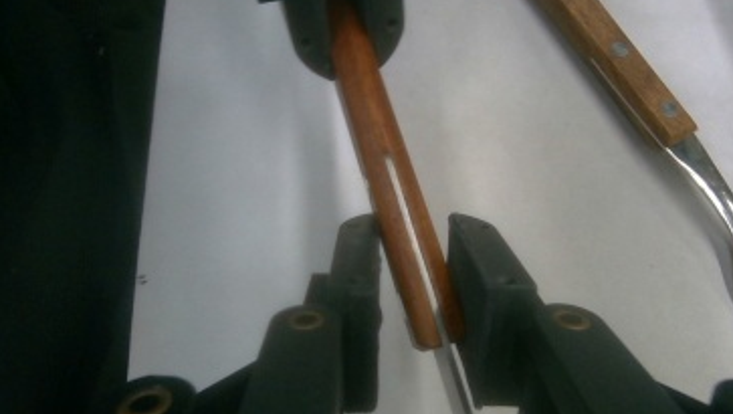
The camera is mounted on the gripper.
Question: What is the direct line distance between the wood-handled fork at column 633, row 69 and the surface at column 344, row 247 (mm)? Digits only.
Answer: 130

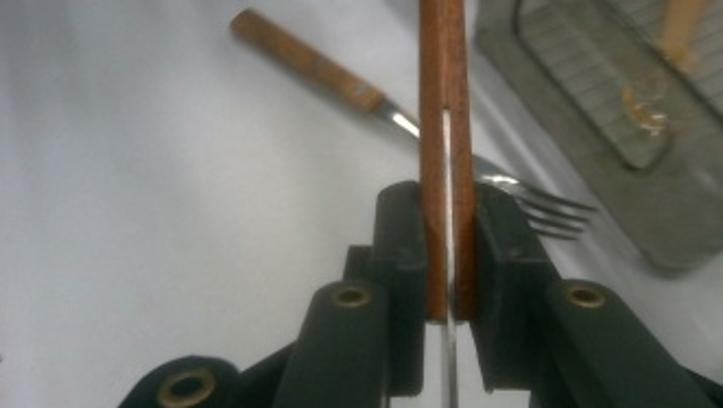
Question: What is the direct line distance between the brown wooden handle at column 444, row 90 and the surface at column 496, row 9 (mm)? Digits only.
Answer: 135

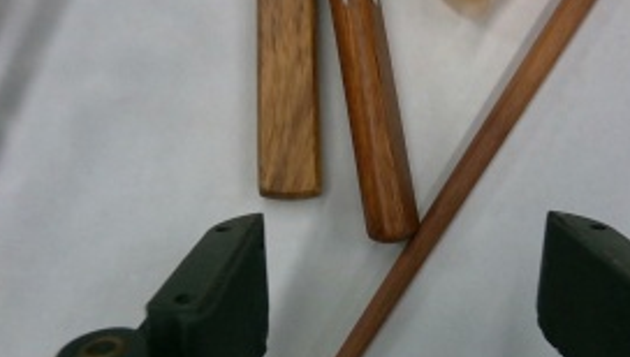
Question: What is the direct line distance between the surface at column 299, row 63 and the brown chopstick at column 457, row 184 (mm)? Digits only.
Answer: 52

